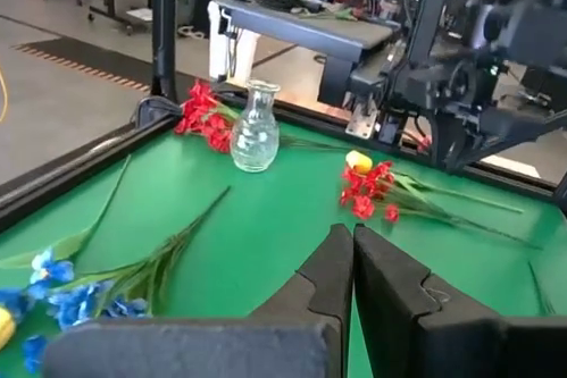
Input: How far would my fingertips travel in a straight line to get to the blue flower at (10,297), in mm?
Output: Distance is 326 mm.
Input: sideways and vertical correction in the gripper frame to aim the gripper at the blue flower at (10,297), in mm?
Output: It's 259 mm left and 136 mm down.
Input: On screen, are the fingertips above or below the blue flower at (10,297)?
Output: In the photo, the fingertips are above the blue flower at (10,297).
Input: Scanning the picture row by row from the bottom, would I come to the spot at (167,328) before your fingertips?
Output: Yes.
